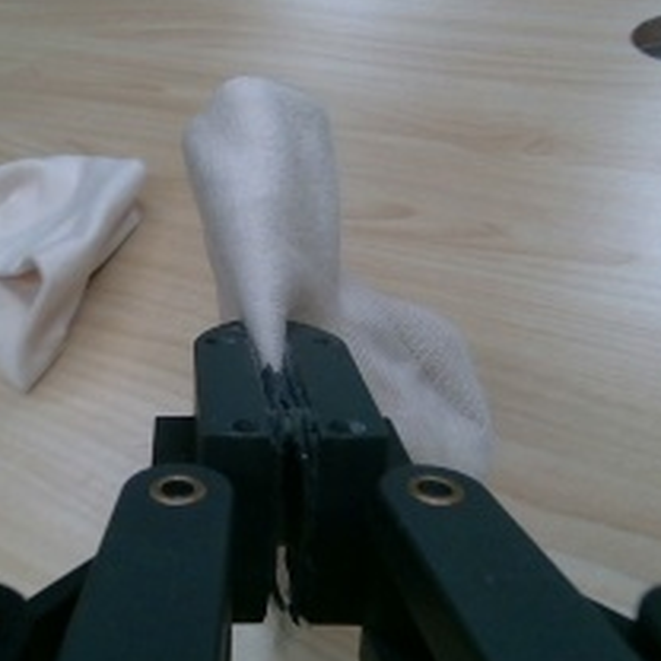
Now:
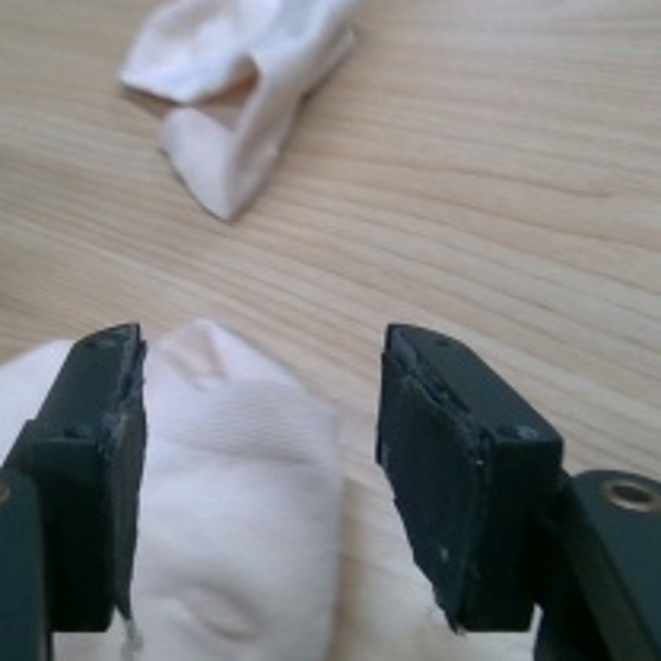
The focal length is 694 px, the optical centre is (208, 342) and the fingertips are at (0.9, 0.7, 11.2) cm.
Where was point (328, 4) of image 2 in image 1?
[110, 198]
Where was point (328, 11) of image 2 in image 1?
[109, 205]
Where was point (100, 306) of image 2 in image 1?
out of view
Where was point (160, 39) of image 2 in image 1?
out of view
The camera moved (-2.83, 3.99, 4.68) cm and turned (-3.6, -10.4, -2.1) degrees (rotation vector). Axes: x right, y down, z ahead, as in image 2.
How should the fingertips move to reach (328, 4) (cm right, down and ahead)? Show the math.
Match in image 1: (110, 198)
Lens distortion: small
Without the rotation = (110, 198) rotated by (3.6, 10.4, 2.1) degrees = (242, 152)
Shift in y = 152 − 4 = 148 px
Pixels from centre = 152 − 342 = -190 px
Depth = (focal length × move down − pixels from centre × move ahead) / shift = (694 × 3.99 − (-190) × 4.68) / 148 = (2769.06 − (-889.2)) / 148 = 3658.26 / 148 = 24.7 cm
Right of the camera = (x − centre x) × depth / focal length = (328 − 208) × 24.7 / 694 = 4.3 cm
Down from the camera = (y − centre y) × depth / focal length = (4 − 342) × 24.7 / 694 = -12.0 cm
From the fingertips = (right, down, depth) − fingertips = (4.3, -12.0, 24.7) − (0.9, 0.7, 11.2) = (3.4, -12.7, 13.5) cm
Between the fingers? no
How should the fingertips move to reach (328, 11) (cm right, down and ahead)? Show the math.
Match in image 1: (109, 205)
Lens distortion: small
Without the rotation = (109, 205) rotated by (3.6, 10.4, 2.1) degrees = (241, 159)
Shift in y = 159 − 11 = 148 px
Pixels from centre = 159 − 342 = -183 px
Depth = (focal length × move down − pixels from centre × move ahead) / shift = (694 × 3.99 − (-183) × 4.68) / 148 = (2769.06 − (-856.44)) / 148 = 3625.5 / 148 = 24.5 cm
Right of the camera = (x − centre x) × depth / focal length = (328 − 208) × 24.5 / 694 = 4.2 cm
Down from the camera = (y − centre y) × depth / focal length = (11 − 342) × 24.5 / 694 = -11.7 cm
From the fingertips = (right, down, depth) − fingertips = (4.2, -11.7, 24.5) − (0.9, 0.7, 11.2) = (3.3, -12.4, 13.3) cm
Between the fingers? no
